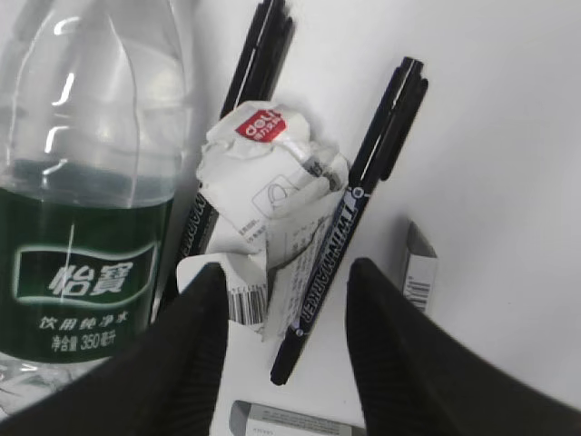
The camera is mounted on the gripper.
Please report the distance between the fingertips and the pen at pixel (359, 199).
a. 35 millimeters
b. 54 millimeters

b

